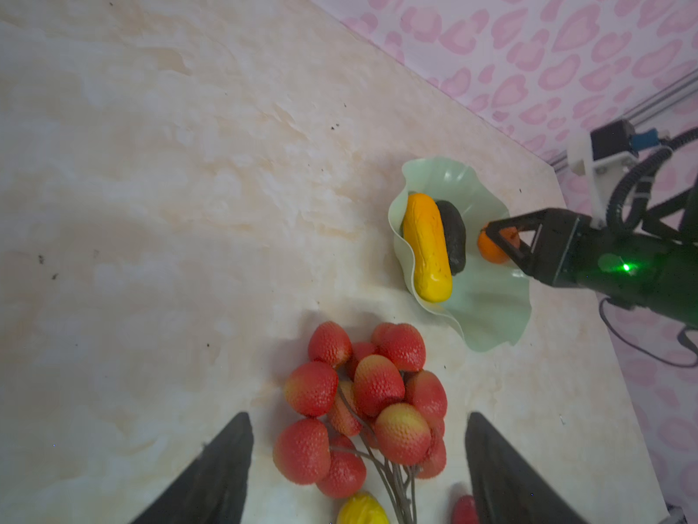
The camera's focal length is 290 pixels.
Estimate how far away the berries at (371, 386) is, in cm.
21.5
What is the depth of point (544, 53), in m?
0.55
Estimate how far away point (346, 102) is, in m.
0.40
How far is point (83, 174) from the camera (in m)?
0.21
